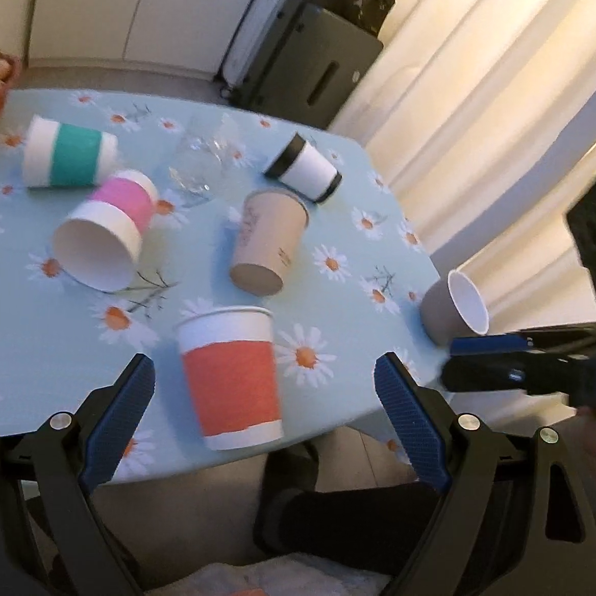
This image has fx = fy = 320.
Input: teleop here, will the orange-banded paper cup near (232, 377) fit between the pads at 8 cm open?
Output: yes
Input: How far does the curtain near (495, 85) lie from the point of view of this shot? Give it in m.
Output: 0.64 m
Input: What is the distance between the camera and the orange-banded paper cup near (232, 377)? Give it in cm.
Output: 19 cm
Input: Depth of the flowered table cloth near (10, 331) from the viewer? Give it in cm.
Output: 18 cm
